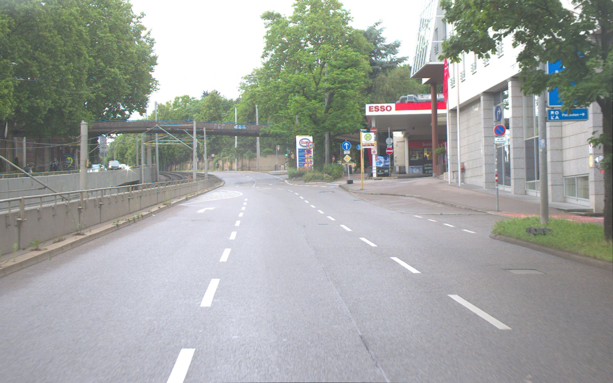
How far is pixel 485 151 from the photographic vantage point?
6092cm

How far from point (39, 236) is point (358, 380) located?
13297mm

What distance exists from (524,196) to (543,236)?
23.4m

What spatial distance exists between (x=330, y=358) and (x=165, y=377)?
4.81ft

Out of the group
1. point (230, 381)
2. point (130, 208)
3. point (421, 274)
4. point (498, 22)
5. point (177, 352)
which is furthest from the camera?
point (130, 208)

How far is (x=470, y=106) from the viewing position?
65450mm

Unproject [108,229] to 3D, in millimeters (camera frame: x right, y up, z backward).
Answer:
(-4469, -941, -24977)

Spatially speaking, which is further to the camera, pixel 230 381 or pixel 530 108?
pixel 530 108

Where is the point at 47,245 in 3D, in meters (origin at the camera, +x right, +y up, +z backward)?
(-4.47, -1.01, -19.00)

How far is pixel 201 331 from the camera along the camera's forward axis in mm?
10191

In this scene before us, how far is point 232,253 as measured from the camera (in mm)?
19571

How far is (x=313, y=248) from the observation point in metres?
20.5

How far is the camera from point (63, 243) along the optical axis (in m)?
19.8

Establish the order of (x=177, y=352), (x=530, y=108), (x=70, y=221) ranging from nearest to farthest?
(x=177, y=352)
(x=70, y=221)
(x=530, y=108)

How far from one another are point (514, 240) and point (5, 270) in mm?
11959

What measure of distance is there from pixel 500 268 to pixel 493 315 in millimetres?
5699

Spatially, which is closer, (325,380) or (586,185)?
(325,380)

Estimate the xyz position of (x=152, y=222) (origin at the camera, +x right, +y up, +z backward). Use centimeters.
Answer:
(-413, -93, -2968)

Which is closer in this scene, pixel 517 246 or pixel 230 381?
pixel 230 381

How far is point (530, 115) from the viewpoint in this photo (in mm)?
50053

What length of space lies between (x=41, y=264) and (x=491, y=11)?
9.34 metres

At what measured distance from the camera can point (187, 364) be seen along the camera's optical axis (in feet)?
27.7

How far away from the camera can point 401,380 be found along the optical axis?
801cm
